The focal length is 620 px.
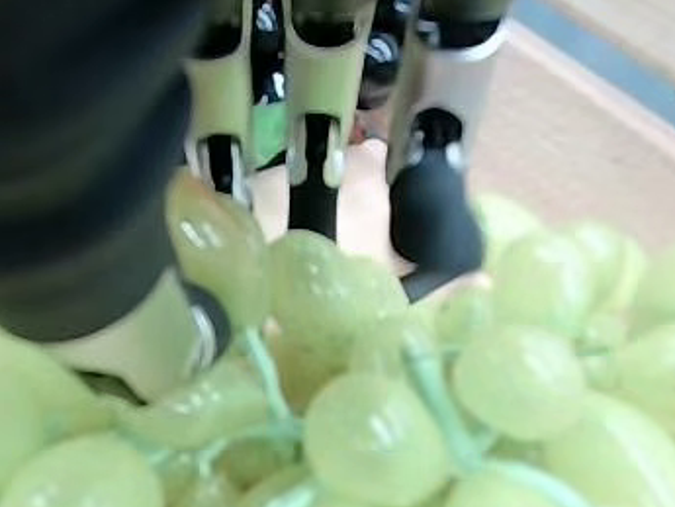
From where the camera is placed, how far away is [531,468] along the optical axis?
0.100m

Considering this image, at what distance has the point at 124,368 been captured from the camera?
0.088m

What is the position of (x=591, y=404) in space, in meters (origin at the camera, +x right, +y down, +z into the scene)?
(0.041, 0.025, 0.109)

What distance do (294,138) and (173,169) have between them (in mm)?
86

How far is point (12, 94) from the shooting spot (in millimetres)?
46

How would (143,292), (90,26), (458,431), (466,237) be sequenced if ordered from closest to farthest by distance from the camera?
(90,26), (143,292), (458,431), (466,237)

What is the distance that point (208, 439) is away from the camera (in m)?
0.103

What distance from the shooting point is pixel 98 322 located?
73 millimetres

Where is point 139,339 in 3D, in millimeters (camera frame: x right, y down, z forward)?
(-28, 12, 83)

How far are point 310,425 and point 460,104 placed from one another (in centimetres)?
6.5

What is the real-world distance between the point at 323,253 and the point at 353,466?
0.043 metres

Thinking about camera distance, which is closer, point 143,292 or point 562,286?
point 143,292

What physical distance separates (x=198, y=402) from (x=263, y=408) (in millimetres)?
12

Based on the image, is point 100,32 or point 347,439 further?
point 347,439

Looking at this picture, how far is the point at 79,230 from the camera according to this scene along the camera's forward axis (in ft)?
0.192

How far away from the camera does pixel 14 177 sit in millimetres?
50

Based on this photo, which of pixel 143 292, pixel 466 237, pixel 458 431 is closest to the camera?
pixel 143 292

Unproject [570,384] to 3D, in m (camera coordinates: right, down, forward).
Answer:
(0.036, 0.021, 0.102)

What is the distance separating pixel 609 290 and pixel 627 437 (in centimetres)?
4.1

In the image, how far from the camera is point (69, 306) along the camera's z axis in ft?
0.217

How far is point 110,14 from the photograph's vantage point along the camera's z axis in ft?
0.167

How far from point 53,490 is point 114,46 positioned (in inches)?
2.52
